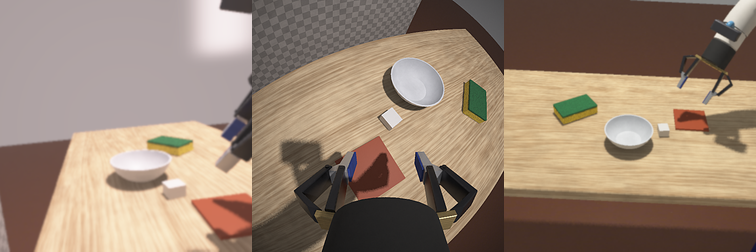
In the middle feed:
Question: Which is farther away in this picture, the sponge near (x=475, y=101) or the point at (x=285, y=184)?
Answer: the sponge near (x=475, y=101)

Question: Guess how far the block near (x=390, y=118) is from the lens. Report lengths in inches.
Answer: ~10.5 in

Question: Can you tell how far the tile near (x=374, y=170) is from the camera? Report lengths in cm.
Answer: ~24.9 cm

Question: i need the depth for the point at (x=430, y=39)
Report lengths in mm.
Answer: ~404 mm

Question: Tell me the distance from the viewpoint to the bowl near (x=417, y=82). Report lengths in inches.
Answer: ~12.9 in

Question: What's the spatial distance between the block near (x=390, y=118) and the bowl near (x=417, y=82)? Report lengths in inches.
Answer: ~5.1 in

